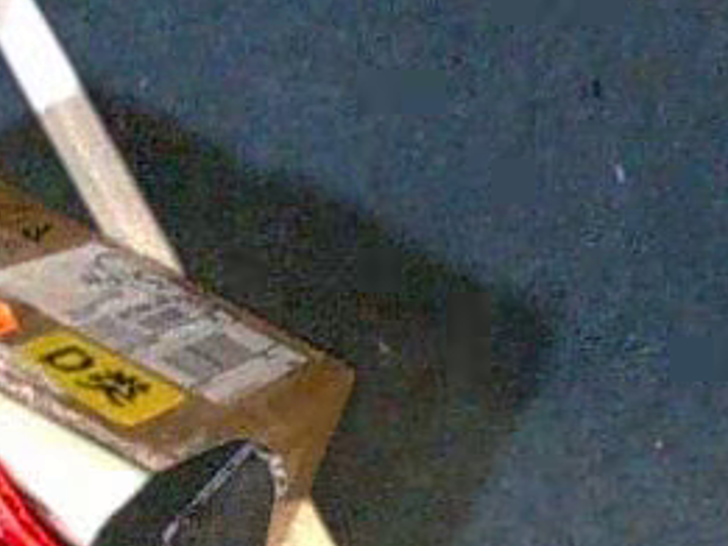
Which is further into the scene, pixel (383, 218) or pixel (6, 388)?
pixel (383, 218)
Check whether the distance from the camera to pixel (338, 254) is below 1000 mm. Yes or no?
yes
How far is pixel (160, 93) from me, looking through this camera (millimetres)? Just the number.
672
How far into the scene is pixel (305, 277), counting from the camera (millimetres)? Just the number.
656
Any idea how far pixel (160, 93) is from pixel (6, 388) (millimetres)? Just the number.
215
